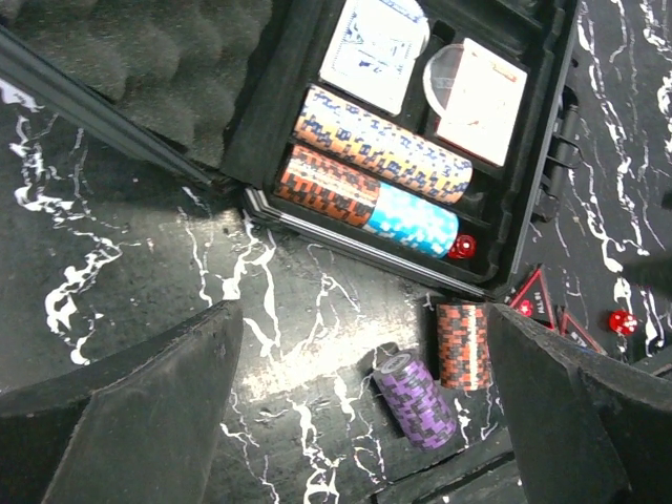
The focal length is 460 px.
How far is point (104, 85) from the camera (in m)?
0.19
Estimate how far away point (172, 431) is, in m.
0.10
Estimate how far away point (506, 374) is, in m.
0.13
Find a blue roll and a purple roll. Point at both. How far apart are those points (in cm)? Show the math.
Blue roll: at (412, 223), depth ≈ 33.1 cm
Purple roll: at (418, 401), depth ≈ 33.3 cm
Offset in the image plane ≈ 13.1 cm
Depth offset = 33.3 − 33.1 = 0.2 cm
Total distance = √(offset in the image plane² + depth offset²) = √(13.1² + 0.2²) = 13.1 cm
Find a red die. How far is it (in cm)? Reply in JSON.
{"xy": [462, 247], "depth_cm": 36.7}
